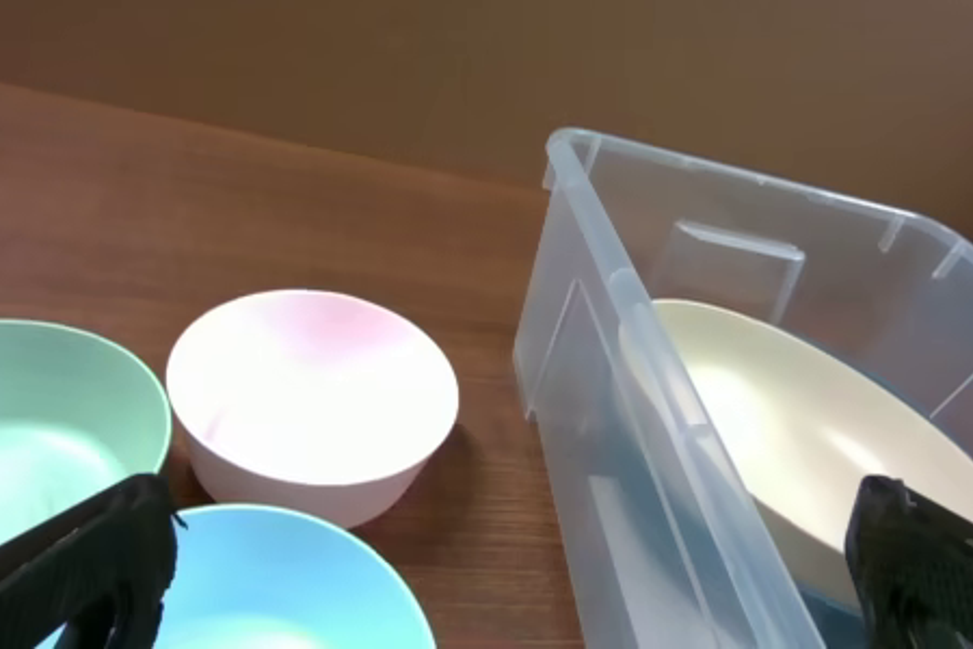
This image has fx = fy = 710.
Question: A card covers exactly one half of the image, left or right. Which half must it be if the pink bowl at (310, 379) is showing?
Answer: Right.

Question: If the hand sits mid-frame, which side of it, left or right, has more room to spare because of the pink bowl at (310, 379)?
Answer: Right.

